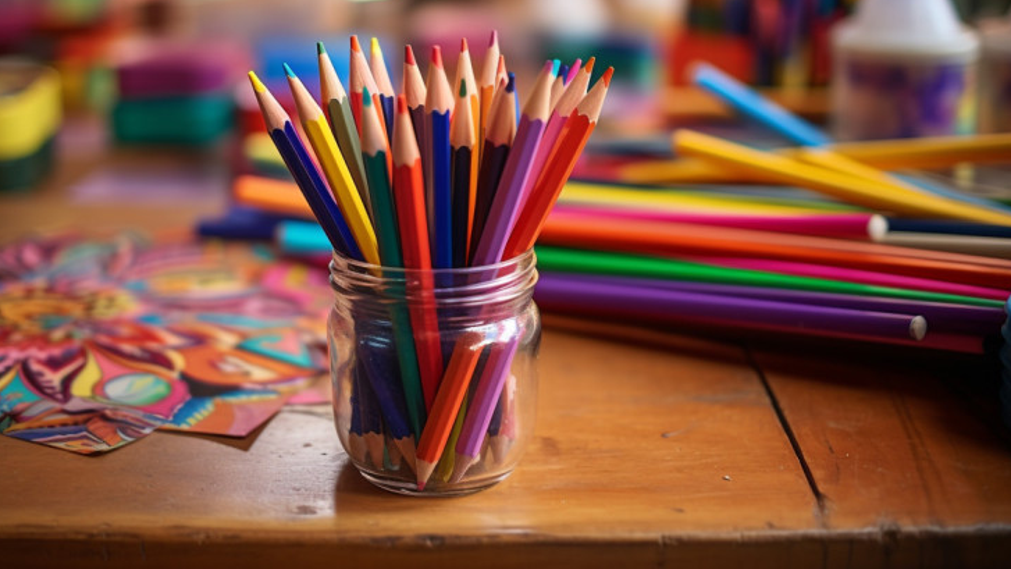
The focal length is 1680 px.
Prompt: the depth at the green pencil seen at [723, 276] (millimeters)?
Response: Looks like 559 millimeters.

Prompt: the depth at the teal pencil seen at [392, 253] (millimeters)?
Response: Looks like 466 millimeters.

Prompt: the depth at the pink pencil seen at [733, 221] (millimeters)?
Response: Looks like 579 millimeters.

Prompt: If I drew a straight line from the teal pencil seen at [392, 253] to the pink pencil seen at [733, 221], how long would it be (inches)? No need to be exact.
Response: About 6 inches, straight-line.

